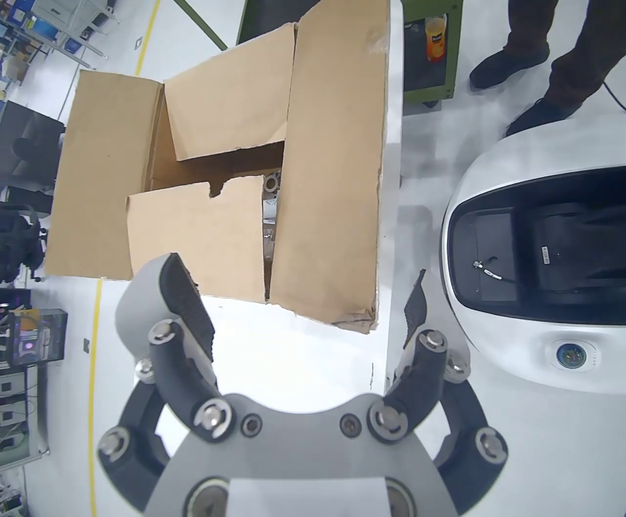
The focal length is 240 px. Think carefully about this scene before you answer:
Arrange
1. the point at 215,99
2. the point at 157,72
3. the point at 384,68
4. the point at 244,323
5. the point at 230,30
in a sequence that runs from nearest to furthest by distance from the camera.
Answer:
the point at 384,68 → the point at 215,99 → the point at 244,323 → the point at 230,30 → the point at 157,72

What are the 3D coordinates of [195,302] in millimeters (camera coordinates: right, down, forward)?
(-49, 19, 104)

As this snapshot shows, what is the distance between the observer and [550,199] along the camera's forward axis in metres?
0.507

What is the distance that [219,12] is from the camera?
159.8cm

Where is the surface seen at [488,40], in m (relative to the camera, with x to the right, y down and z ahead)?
(0.711, -0.854, 0.807)

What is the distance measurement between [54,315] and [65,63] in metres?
3.848

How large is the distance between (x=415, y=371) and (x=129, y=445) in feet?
0.287

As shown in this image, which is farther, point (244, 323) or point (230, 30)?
point (230, 30)

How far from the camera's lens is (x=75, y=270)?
31.1 centimetres

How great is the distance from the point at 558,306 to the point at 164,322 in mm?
737

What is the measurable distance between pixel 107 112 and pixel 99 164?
0.079 metres

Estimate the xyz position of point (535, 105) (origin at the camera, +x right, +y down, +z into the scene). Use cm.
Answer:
(74.5, -50.2, 67.8)

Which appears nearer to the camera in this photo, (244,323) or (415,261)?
(244,323)

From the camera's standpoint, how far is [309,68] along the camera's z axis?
0.668 feet

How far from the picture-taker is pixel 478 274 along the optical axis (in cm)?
58.9

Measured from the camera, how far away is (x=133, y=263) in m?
0.327

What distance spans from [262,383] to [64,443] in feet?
10.572

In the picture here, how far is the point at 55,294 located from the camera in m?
2.310

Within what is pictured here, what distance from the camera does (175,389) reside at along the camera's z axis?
6.5 cm

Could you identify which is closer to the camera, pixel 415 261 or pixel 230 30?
pixel 415 261

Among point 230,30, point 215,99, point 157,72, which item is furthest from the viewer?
point 157,72

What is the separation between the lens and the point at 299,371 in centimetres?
37.9

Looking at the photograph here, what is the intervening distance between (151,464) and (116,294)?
86.80 inches
